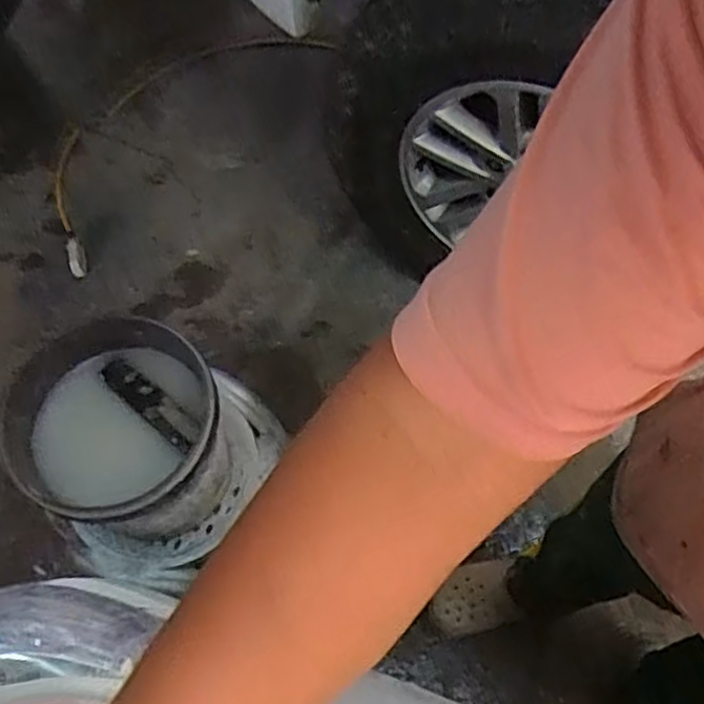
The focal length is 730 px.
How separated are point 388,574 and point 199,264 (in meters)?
1.610

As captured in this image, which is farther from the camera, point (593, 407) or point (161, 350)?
point (161, 350)

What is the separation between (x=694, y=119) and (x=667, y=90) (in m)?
0.012

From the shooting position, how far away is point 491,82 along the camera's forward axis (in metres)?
1.106

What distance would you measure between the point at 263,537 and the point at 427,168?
1.208 m

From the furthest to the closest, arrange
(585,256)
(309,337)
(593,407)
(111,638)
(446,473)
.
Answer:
(309,337)
(111,638)
(446,473)
(593,407)
(585,256)

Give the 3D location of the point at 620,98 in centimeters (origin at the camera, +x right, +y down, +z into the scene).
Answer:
(8.4, -7.9, 22.9)

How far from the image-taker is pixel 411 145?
136.8cm

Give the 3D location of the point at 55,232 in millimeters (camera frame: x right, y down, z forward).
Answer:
(-704, -283, 1734)

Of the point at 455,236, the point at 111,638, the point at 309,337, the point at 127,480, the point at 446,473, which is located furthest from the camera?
the point at 309,337

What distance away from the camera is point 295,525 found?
0.964ft

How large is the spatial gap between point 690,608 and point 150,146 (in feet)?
5.765

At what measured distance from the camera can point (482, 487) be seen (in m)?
0.300

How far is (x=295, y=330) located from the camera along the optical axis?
1757 mm

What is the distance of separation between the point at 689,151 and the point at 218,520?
2.919 ft

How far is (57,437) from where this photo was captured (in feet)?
2.670

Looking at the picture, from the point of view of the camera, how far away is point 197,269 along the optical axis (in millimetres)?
1833

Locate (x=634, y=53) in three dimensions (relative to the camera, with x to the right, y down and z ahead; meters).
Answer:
(0.086, -0.091, 0.222)

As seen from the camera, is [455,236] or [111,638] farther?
[455,236]

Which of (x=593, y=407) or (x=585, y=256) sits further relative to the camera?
(x=593, y=407)

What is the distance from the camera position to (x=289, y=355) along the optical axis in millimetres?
1777

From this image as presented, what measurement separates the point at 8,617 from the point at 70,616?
4.3 cm

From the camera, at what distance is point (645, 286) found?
234 mm
